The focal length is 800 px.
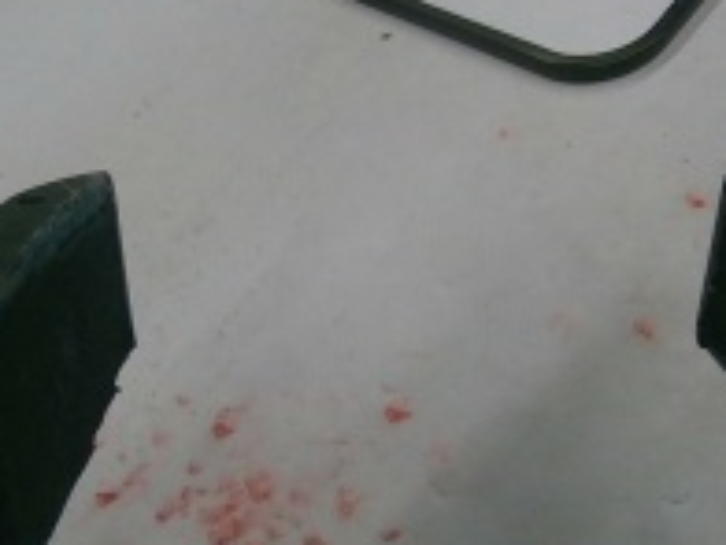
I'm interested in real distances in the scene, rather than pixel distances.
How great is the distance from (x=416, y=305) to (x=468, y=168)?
1.31 inches

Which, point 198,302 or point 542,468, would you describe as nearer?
point 542,468

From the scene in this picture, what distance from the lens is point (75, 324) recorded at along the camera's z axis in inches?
3.64

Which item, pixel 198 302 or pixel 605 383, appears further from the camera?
pixel 198 302

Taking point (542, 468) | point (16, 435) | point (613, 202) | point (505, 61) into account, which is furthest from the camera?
point (505, 61)

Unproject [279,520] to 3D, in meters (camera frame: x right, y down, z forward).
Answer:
(-0.014, 0.042, 0.136)

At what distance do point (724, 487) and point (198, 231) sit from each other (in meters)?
0.113

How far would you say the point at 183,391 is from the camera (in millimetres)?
154

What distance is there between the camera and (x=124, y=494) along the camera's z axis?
0.146 meters

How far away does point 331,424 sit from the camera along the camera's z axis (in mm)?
143

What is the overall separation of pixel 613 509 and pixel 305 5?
5.65 inches

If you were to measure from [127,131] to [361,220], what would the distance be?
69 mm

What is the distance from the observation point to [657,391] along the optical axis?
0.435ft

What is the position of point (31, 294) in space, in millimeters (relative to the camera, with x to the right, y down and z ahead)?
(-34, 2, 82)

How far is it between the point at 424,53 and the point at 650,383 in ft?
0.309

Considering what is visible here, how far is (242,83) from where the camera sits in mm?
196

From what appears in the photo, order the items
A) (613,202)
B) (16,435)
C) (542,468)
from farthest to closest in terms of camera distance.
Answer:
(613,202)
(542,468)
(16,435)

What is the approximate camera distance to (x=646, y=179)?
0.507ft

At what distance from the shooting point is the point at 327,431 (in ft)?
0.469

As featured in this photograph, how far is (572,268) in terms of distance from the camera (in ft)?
0.487

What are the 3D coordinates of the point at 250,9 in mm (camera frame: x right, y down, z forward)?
(-30, -69, 211)

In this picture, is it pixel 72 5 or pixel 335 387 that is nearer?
pixel 335 387

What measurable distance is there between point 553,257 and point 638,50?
0.052 metres
